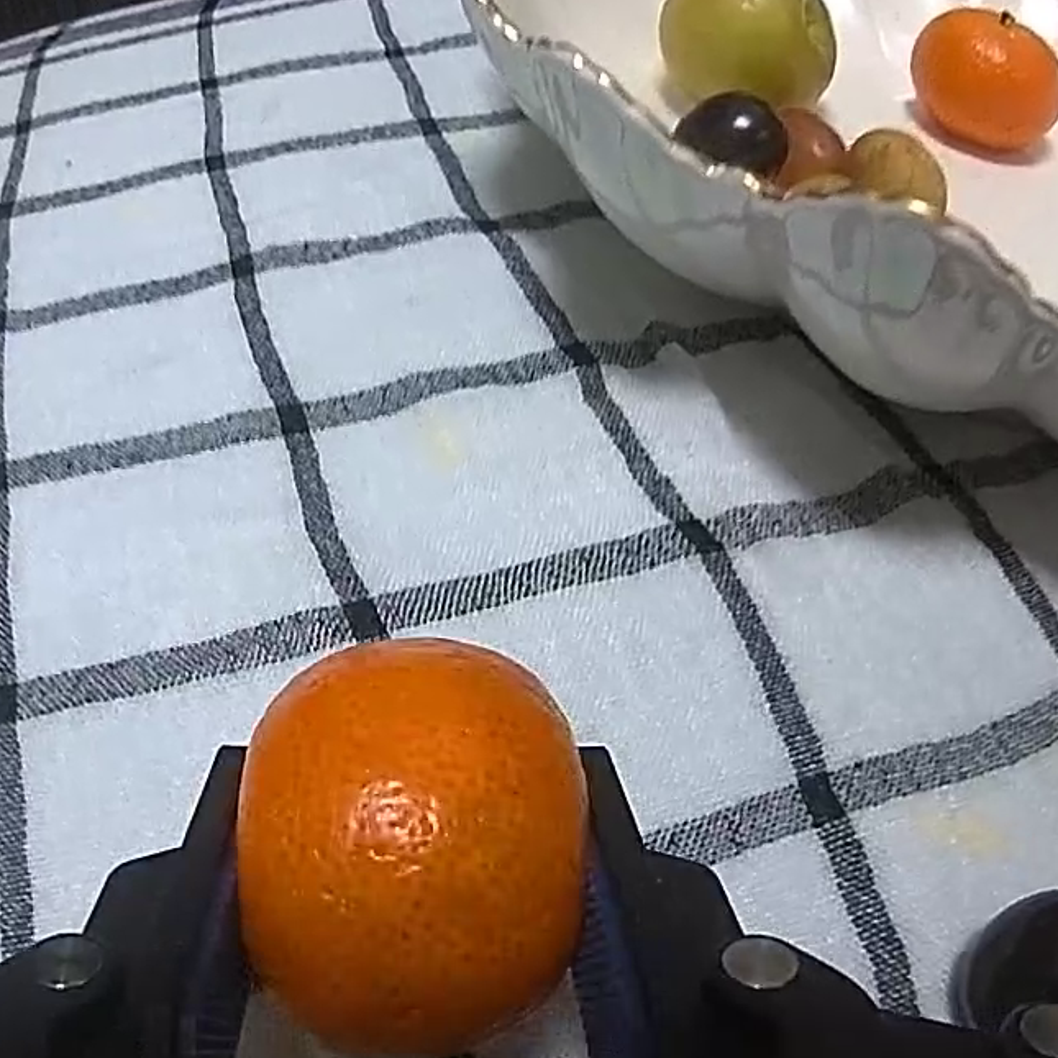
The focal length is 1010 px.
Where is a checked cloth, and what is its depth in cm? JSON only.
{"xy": [30, 422], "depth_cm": 20.2}
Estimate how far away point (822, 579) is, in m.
0.167
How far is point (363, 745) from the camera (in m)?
0.090
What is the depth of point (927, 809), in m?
0.137
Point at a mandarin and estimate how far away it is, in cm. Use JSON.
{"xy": [415, 843], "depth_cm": 8.6}
